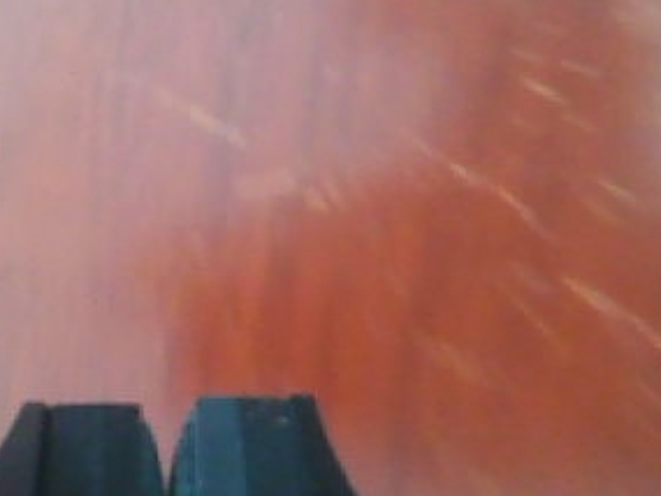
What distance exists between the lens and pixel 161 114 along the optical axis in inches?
7.10

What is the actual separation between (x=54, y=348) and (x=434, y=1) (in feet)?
0.276

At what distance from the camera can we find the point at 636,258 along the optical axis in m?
0.175

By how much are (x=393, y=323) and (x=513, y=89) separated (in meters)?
0.040

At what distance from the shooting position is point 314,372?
186 mm

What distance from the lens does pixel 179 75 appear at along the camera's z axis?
17.9cm

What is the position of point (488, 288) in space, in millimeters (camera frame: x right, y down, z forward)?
(23, 6, 179)

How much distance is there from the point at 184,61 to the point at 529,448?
7.9cm

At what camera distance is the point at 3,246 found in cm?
18.8

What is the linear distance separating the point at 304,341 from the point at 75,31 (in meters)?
0.062

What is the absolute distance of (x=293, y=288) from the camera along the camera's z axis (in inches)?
7.23

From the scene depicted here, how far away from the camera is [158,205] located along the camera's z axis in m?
0.184

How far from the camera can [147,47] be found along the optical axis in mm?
178

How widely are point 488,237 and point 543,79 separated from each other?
0.025 meters

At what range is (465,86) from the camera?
0.174m

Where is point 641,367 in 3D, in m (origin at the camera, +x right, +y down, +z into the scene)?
(0.045, 0.017, 0.178)

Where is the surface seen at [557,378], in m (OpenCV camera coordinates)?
(0.033, 0.019, 0.180)
